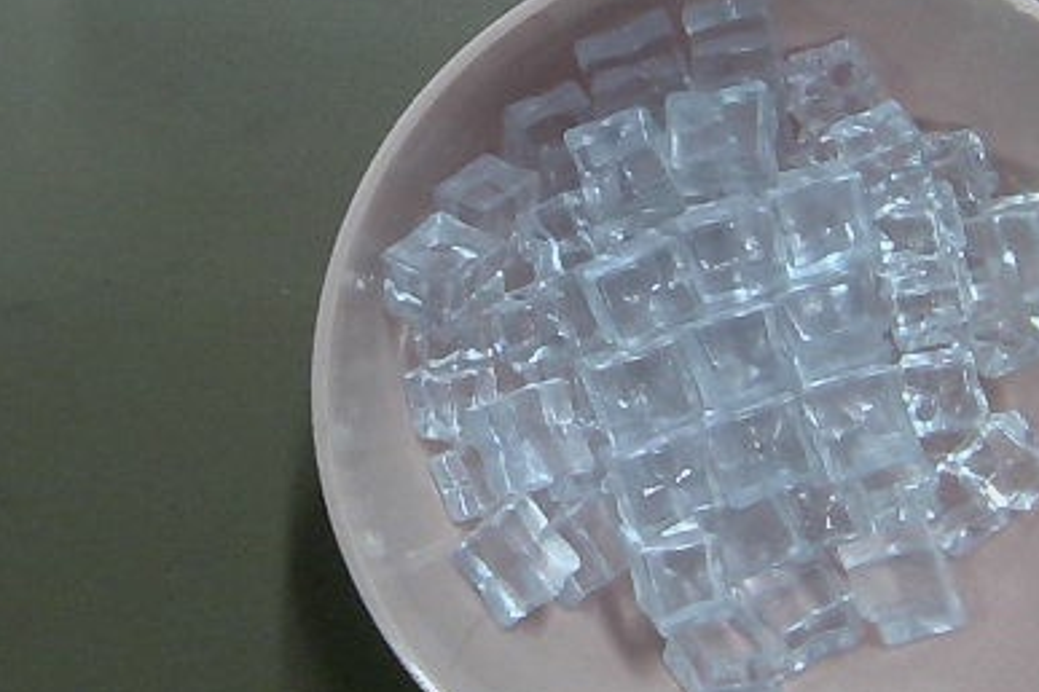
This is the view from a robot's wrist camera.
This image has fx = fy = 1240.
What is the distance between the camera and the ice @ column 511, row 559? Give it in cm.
Depth: 32.0 cm.
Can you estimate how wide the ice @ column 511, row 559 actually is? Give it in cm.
Around 2.5 cm, I'd say.
